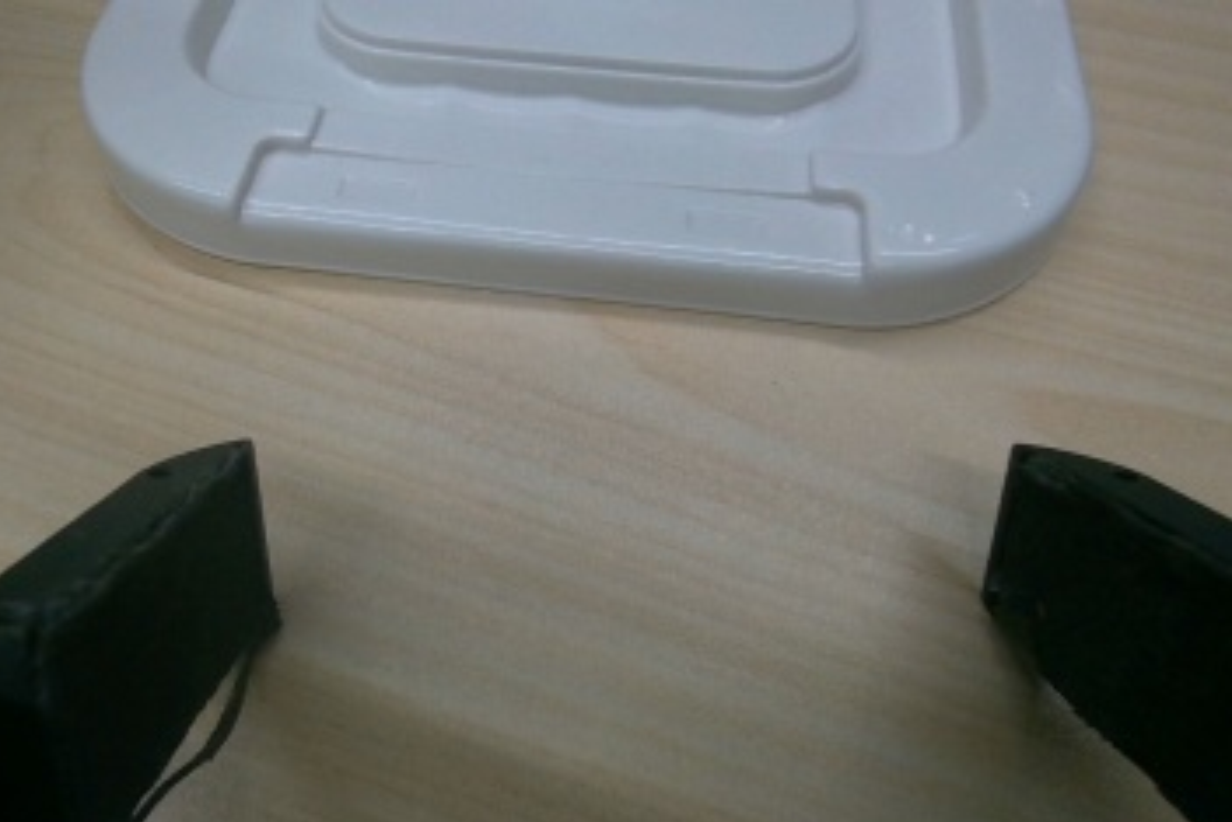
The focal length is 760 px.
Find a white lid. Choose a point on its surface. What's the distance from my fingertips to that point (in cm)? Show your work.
Where the fingertips would meet: pixel (618, 463), depth: about 11.2 cm
White lid: pixel (778, 159), depth: about 12.4 cm
Forward = object depth - fingertip depth = 12.4 - 11.2 = 1.2 cm
Right of the fingertips: about 2.7 cm
Down from the fingertips: about -4.9 cm
Distance = sqrt(forward^2 + right^2 + down^2) = sqrt(1.2^2 + 2.7^2 + (-4.9)^2) = 5.7 cm
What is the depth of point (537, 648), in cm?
9.5
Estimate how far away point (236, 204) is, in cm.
11.4
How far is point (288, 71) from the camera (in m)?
0.134
